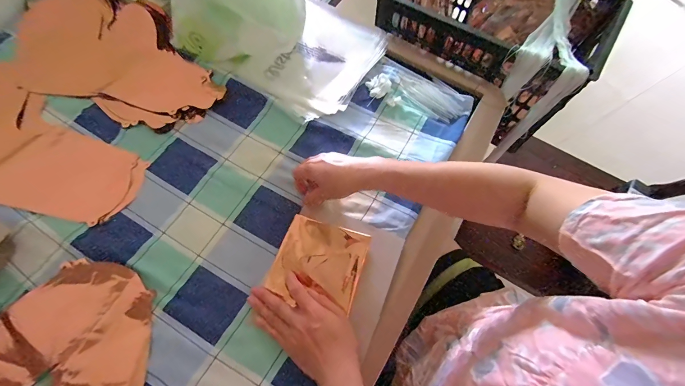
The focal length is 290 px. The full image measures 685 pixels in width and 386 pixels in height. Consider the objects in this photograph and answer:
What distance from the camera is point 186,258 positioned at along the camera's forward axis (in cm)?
42.3

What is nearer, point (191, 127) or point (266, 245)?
point (266, 245)

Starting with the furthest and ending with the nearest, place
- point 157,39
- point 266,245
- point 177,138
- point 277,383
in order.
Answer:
point 157,39 → point 177,138 → point 266,245 → point 277,383

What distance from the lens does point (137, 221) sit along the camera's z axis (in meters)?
0.440

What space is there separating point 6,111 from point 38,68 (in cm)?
10.6

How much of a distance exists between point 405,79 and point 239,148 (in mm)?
340

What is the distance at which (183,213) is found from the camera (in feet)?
1.469

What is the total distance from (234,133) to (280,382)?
38.7 cm

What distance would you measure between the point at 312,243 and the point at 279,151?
17.2cm

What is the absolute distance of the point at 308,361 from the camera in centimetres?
35.6

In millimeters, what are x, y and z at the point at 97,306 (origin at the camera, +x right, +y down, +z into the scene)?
(-333, 154, 393)

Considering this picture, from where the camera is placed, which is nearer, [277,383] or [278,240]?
[277,383]

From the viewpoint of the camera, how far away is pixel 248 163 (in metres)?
0.483

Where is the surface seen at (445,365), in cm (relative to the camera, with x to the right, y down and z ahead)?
(14.4, 24.0, 40.3)

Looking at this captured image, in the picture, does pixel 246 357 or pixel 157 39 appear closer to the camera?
pixel 246 357

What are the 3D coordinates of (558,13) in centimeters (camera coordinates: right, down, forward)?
(44.7, -37.2, 59.9)

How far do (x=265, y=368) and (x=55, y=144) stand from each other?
0.506m

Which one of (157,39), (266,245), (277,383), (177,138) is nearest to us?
(277,383)

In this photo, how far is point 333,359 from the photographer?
346 mm

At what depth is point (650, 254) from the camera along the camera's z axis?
20.9cm

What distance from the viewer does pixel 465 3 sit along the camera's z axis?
78.7 cm

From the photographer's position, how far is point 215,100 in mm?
519

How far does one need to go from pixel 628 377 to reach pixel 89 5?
0.991 m
